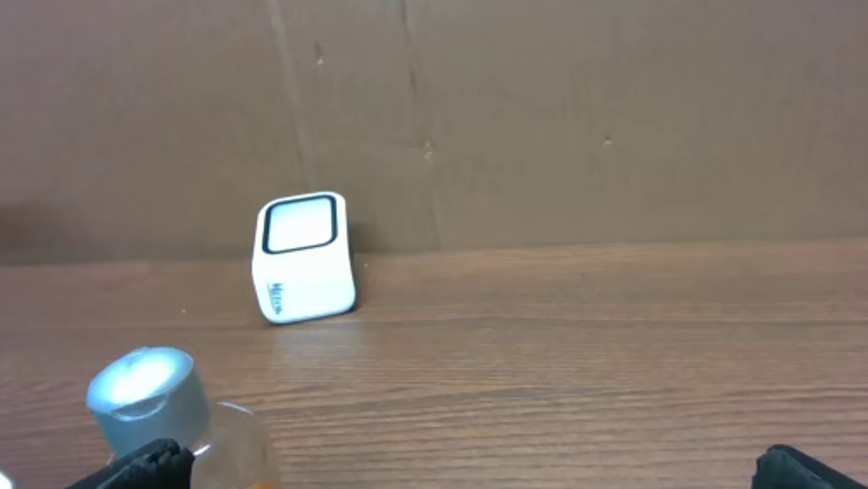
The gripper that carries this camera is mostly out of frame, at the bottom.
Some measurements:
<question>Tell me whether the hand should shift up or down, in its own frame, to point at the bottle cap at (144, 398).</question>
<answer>Down.</answer>
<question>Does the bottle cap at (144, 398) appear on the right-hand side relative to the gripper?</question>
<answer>No.</answer>
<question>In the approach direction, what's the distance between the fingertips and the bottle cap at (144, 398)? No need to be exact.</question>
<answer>7 cm.</answer>
